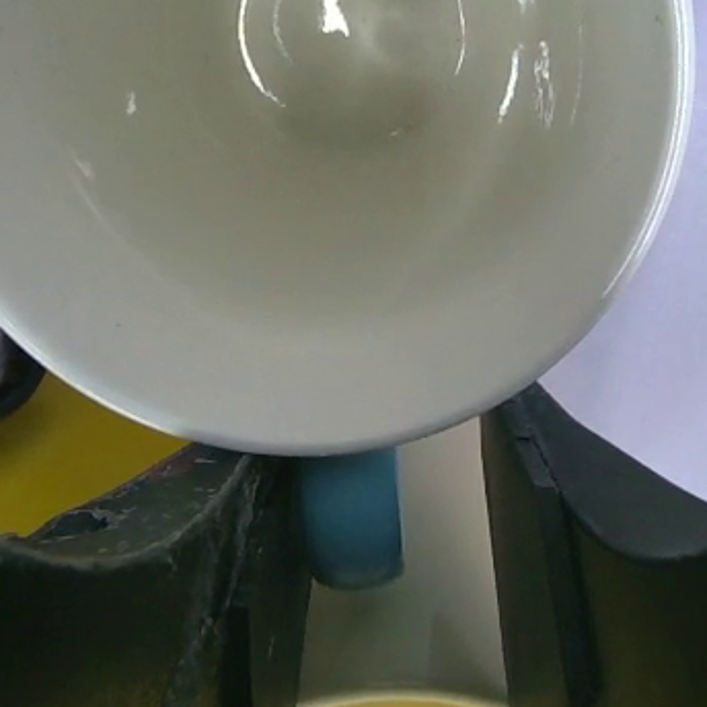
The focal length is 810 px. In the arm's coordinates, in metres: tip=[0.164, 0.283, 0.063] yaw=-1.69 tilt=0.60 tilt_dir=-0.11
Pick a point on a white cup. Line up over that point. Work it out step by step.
White cup: at (284, 75)
Spot straight below the gripper: (407, 376)
Gap right in the image ≈ -0.021 m
Gap up in the image ≈ 0.054 m
Image right, in the arm's axes = (cos(yaw), sin(yaw)) = (cos(-1.69), sin(-1.69)) = (-0.119, -0.993)
Image up, in the arm's axes = (-sin(yaw), cos(yaw)) = (0.993, -0.119)
Move = gap right × image right + gap up × image up = -0.021 × (-0.119, -0.993) + 0.054 × (0.993, -0.119) = (0.056, 0.014) m
Target = tip + move = (0.164, 0.283) + (0.056, 0.014) = (0.220, 0.297) m
Length of the move = √(0.056² + 0.014²) = 0.058 m
Lined up already (within 0.02 m)? 0.058 ≥ 0.02, so no
